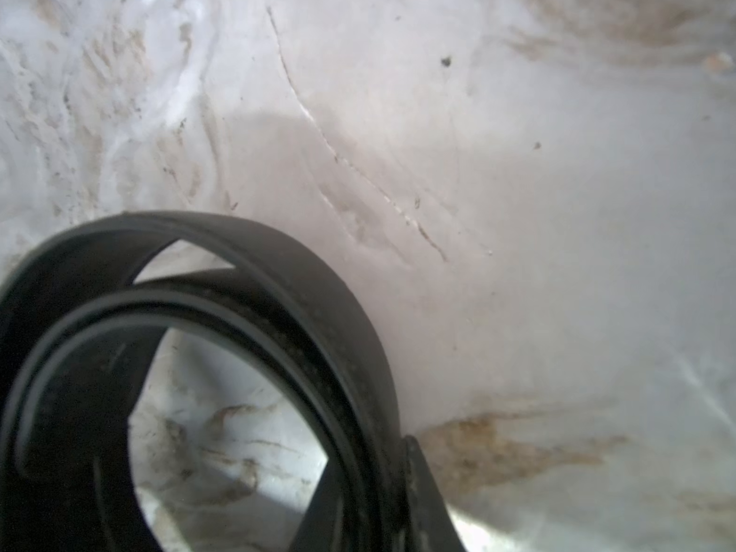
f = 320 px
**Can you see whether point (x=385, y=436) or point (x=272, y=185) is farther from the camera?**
point (x=272, y=185)

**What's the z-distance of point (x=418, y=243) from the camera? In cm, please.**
about 9.7 cm

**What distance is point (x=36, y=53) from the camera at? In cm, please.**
about 14.8 cm

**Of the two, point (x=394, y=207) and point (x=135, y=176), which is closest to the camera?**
point (x=394, y=207)

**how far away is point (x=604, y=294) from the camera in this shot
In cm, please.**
about 8.2 cm

